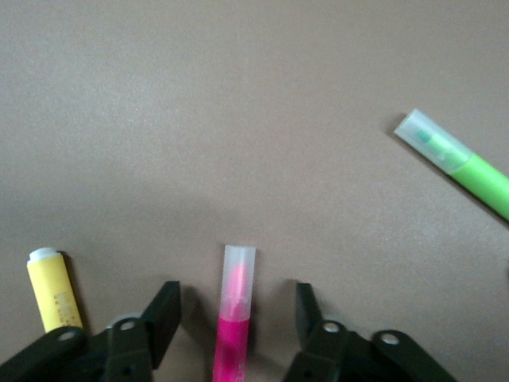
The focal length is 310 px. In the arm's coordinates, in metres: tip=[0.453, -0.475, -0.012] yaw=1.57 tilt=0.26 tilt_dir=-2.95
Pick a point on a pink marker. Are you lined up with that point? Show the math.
Pink marker: pixel (238, 319)
Where the gripper would land: (237, 311)
Offset right in the image ≈ 0.002 m
Offset up in the image ≈ -0.001 m
Image right, in the arm's axes = (cos(yaw), sin(yaw)) = (cos(1.57), sin(1.57)) = (0.001, 1.000)
Image up, in the arm's axes = (-sin(yaw), cos(yaw)) = (-1.000, 0.001)
Move = offset right · image right + offset up · image up = 0.002 · (0.001, 1.000) + (-0.001) · (-1.000, 0.001) = (0.001, 0.002) m
New position = tip + move = (0.453, -0.475) + (0.001, 0.002) = (0.454, -0.473) m
Length of the move = √(0.001² + 0.002²) = 0.002 m
Lined up (within 0.02 m)? 0.002 < 0.02, so yes
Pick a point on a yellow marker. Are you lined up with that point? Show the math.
Yellow marker: pixel (54, 299)
Where the gripper would land: (237, 311)
Offset right in the image ≈ -0.089 m
Offset up in the image ≈ 0.009 m
Image right, in the arm's axes = (cos(yaw), sin(yaw)) = (cos(1.57), sin(1.57)) = (0.001, 1.000)
Image up, in the arm's axes = (-sin(yaw), cos(yaw)) = (-1.000, 0.001)
Move = offset right · image right + offset up · image up = -0.089 · (0.001, 1.000) + 0.009 · (-1.000, 0.001) = (-0.009, -0.089) m
New position = tip + move = (0.453, -0.475) + (-0.009, -0.089) = (0.444, -0.564) m
Length of the move = √((-0.009)² + (-0.089)²) = 0.089 m
Lined up (within 0.02 m)? 0.089 ≥ 0.02, so no
